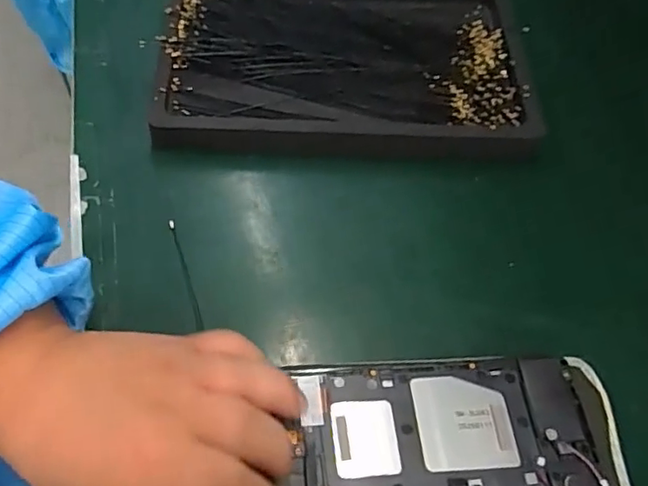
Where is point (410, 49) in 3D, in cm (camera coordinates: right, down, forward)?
(5.9, -13.2, 40.2)

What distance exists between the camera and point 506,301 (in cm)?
33.1

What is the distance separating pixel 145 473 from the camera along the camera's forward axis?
0.197 meters

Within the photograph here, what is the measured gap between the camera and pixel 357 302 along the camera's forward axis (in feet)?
1.053

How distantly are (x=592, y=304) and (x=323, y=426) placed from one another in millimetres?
172

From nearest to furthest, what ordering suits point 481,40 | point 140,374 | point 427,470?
point 140,374
point 427,470
point 481,40

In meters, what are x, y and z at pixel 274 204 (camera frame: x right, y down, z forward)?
(-0.031, -0.023, 0.348)

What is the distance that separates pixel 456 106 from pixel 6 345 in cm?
29.7

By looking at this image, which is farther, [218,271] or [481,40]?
[481,40]

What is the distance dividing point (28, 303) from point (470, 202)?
0.253m

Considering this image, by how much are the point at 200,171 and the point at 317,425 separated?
18.1cm

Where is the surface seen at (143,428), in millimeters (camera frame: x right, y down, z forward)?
(-66, 68, 202)

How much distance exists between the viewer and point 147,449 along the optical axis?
199 millimetres

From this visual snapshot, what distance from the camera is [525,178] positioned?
1.192ft

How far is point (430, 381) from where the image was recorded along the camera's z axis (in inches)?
10.85

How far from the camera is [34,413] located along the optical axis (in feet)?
0.654

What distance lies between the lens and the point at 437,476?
253 mm

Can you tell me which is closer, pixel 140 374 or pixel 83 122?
pixel 140 374

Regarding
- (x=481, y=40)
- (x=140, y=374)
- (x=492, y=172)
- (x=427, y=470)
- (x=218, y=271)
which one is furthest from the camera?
(x=481, y=40)

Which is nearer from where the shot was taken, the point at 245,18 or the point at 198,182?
the point at 198,182

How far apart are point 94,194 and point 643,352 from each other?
1.059 feet

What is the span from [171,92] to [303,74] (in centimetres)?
9.0

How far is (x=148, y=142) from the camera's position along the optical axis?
0.354 metres
